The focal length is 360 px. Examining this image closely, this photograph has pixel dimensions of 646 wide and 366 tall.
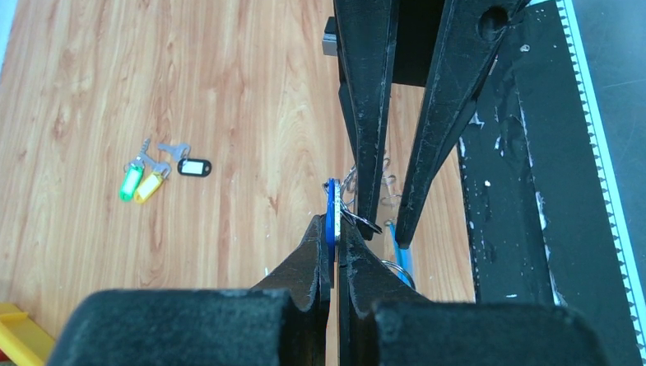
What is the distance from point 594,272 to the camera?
296 mm

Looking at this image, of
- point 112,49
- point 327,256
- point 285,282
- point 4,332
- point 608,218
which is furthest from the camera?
point 112,49

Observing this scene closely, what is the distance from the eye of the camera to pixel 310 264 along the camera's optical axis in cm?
9.4

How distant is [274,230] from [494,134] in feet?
0.828

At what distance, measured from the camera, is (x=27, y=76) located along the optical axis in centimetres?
58.9

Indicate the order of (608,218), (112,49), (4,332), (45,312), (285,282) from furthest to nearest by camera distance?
(112,49) > (45,312) > (4,332) > (608,218) > (285,282)

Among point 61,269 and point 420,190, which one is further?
point 61,269

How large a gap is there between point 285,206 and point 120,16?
0.426 meters

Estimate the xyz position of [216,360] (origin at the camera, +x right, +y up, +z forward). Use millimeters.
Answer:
(-9, -16, 32)

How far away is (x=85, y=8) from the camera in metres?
0.589

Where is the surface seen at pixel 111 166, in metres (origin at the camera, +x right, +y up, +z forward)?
(-0.287, 0.023, 0.491)

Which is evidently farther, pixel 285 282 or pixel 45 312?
pixel 45 312

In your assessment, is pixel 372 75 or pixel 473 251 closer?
pixel 372 75

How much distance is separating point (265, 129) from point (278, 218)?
11.1 cm

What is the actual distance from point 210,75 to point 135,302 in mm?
489

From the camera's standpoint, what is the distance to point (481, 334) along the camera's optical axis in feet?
0.108

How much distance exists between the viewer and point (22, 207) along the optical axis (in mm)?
521

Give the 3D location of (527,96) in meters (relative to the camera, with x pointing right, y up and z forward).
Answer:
(0.207, 0.088, 0.349)

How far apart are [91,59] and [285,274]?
2.031ft

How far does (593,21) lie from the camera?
348 mm

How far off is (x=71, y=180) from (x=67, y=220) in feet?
0.187

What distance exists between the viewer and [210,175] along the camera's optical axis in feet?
1.447

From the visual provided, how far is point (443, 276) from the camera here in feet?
1.102
